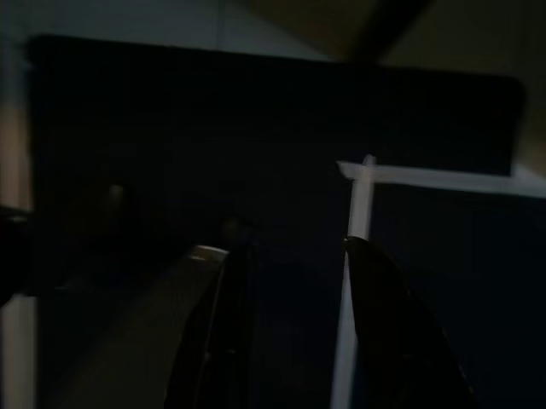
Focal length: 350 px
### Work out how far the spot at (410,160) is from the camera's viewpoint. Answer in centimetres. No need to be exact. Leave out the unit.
67

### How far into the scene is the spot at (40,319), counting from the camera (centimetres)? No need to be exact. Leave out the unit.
68

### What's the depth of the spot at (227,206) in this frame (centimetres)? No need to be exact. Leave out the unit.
67

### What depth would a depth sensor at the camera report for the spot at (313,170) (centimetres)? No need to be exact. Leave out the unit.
67

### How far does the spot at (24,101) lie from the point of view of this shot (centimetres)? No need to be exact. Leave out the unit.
65

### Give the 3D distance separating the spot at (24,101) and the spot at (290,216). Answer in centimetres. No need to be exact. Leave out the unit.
55

